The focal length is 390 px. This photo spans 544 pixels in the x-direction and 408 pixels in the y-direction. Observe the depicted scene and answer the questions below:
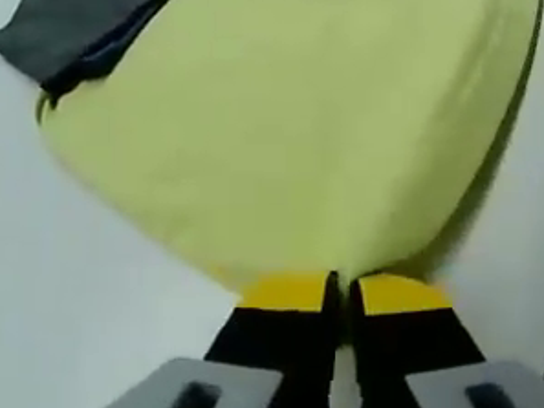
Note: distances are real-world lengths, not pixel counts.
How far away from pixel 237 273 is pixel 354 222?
0.154 ft

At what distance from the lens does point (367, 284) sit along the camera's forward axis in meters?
0.112

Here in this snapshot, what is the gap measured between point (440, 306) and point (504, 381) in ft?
0.118

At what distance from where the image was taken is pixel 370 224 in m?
0.132

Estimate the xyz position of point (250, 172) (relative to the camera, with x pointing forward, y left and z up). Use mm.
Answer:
(156, 9, 12)

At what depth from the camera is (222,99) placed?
0.174m

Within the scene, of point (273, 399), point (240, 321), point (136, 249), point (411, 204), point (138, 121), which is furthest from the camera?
point (138, 121)

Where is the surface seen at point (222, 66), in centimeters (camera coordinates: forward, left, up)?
(18.3, 2.6, 6.7)

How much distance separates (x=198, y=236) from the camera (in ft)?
0.496

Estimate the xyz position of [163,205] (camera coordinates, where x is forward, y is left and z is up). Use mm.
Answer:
(159, 45, -2)

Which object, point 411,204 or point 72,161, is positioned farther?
point 72,161

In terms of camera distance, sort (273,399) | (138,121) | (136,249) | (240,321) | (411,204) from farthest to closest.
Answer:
(138,121)
(136,249)
(411,204)
(240,321)
(273,399)

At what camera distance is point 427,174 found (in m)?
0.135

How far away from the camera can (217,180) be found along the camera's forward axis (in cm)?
15.8

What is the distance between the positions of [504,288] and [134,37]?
23.9 centimetres

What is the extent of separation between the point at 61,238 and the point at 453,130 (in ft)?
0.605

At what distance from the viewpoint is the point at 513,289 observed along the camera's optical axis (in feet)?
0.405

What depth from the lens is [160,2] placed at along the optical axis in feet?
0.746

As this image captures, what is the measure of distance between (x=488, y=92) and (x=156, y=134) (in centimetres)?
15.3

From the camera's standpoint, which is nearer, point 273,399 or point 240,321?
point 273,399

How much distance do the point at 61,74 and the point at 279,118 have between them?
0.508ft

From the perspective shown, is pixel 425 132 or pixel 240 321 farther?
pixel 425 132

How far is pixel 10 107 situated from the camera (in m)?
0.224
